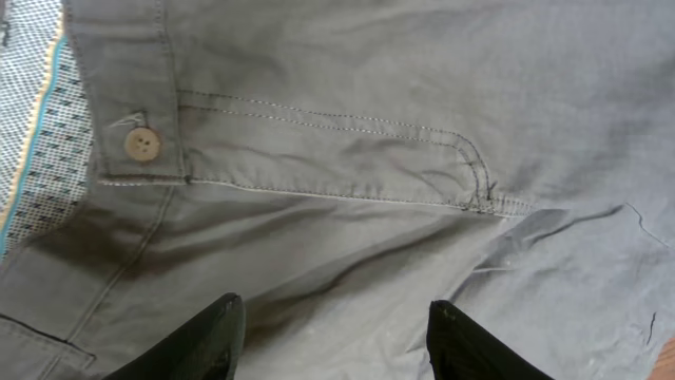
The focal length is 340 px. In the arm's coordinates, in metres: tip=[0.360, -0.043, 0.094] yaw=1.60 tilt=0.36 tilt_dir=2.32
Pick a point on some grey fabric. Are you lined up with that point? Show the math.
Grey fabric: at (432, 137)
Going straight down, the gripper lands at: (285, 211)
Offset right in the picture ≈ 0.090 m
Offset up in the picture ≈ 0.040 m
Picture right, in the arm's axes = (cos(yaw), sin(yaw)) = (cos(1.60), sin(1.60)) = (-0.029, 1.000)
Picture up, in the arm's axes = (-sin(yaw), cos(yaw)) = (-1.000, -0.029)
Move = offset right × picture right + offset up × picture up = 0.090 × (-0.029, 1.000) + 0.040 × (-1.000, -0.029) = (-0.043, 0.089) m
Target = tip + move = (0.360, -0.043) + (-0.043, 0.089) = (0.317, 0.046) m
Length of the move = √((-0.043)² + 0.089²) = 0.099 m
Lined up (within 0.02 m)? 0.099 ≥ 0.02, so no
